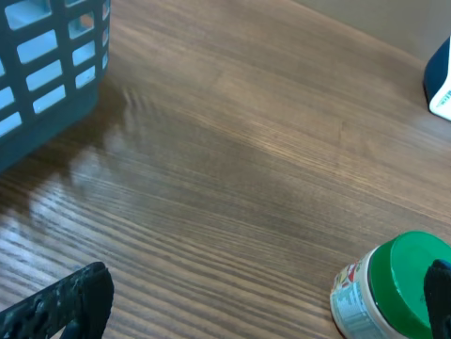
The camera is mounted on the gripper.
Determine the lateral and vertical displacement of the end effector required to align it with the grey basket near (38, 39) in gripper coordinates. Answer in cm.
left: 13.3 cm / up: 6.3 cm

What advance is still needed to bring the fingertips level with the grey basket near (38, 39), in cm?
11.9 cm

